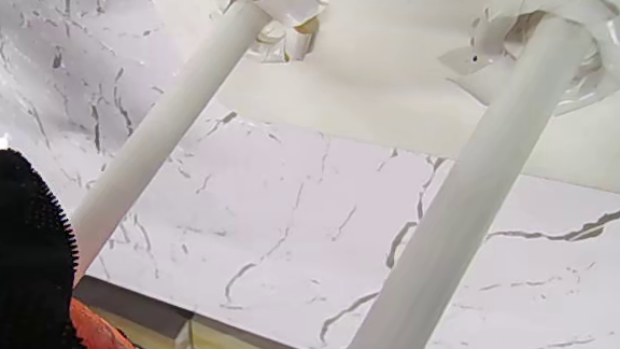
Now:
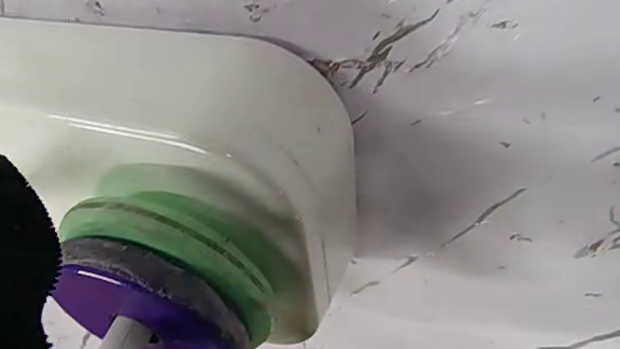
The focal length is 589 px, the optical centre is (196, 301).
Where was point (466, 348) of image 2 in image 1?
out of view
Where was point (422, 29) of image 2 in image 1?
out of view
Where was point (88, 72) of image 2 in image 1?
out of view
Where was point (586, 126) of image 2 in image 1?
out of view
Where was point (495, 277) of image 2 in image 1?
out of view
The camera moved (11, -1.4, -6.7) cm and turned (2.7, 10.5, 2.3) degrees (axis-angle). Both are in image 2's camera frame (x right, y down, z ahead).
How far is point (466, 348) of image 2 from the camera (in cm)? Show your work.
Match in image 1: out of view, so can't triangulate
Depth ≈ 19.1 cm
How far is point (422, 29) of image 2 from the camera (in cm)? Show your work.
Match in image 1: out of view, so can't triangulate
Depth ≈ 11.0 cm
